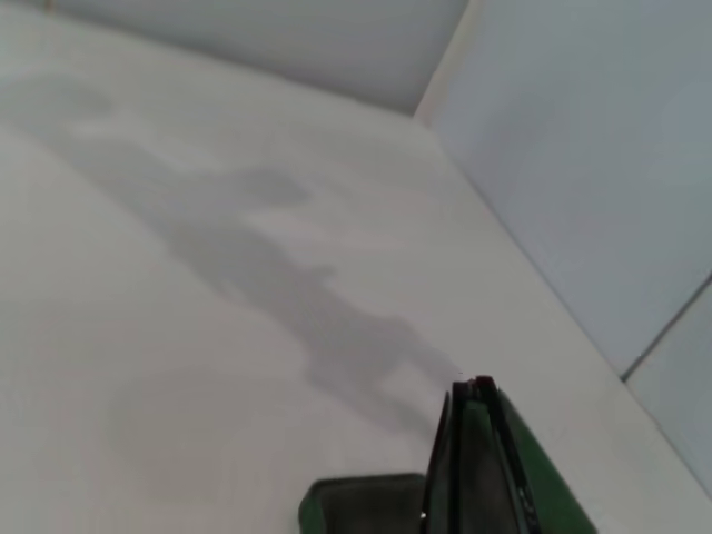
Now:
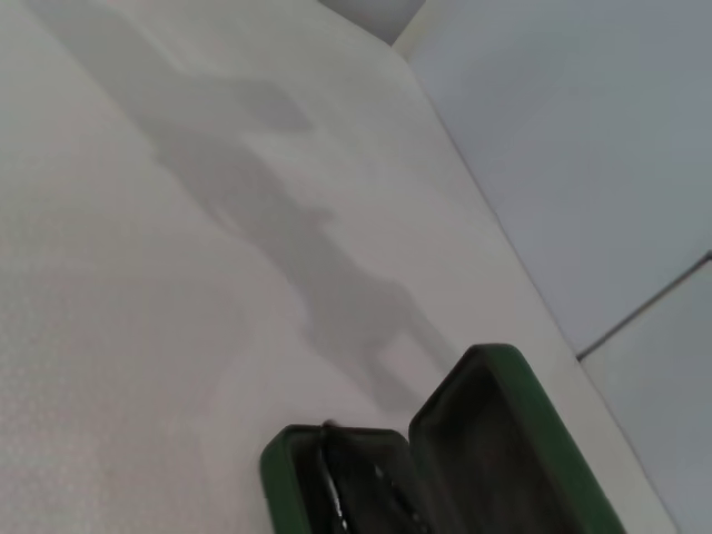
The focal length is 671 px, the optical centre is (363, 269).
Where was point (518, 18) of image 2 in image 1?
[517, 71]
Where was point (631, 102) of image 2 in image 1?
[626, 131]
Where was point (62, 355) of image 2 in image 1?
[129, 448]
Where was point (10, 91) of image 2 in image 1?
[75, 242]
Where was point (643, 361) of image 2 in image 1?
[681, 372]
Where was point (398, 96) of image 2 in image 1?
[422, 162]
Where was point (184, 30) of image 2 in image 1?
[216, 154]
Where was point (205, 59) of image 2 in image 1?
[236, 175]
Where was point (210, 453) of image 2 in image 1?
[255, 511]
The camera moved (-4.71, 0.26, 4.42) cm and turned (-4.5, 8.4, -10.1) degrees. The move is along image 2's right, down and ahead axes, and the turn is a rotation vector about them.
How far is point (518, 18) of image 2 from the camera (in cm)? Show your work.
Same point in image 1: (517, 71)
Lens distortion: small
Without the rotation = (517, 71) rotated by (4.5, -8.4, 10.1) degrees = (456, 40)
Disparity in x = 456 - 518 = -62 px
Pixels from centre = 456 - 363 = 93 px
Depth = (focal length * move right - pixels from centre * move ahead) / disparity = (671 * (-4.71) - 93 * 4.42) / (-62) = (-3160.41 - 411.06) / (-62) = -3571.47 / (-62) = 57.6 cm
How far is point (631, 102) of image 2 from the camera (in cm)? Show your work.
Same point in image 1: (626, 131)
Lens distortion: small
Without the rotation = (626, 131) rotated by (4.5, -8.4, 10.1) degrees = (545, 122)
Disparity in x = 545 - 631 = -86 px
Pixels from centre = 545 - 363 = 182 px
Depth = (focal length * move right - pixels from centre * move ahead) / disparity = (671 * (-4.71) - 182 * 4.42) / (-86) = (-3160.41 - 804.44) / (-86) = -3964.85 / (-86) = 46.1 cm
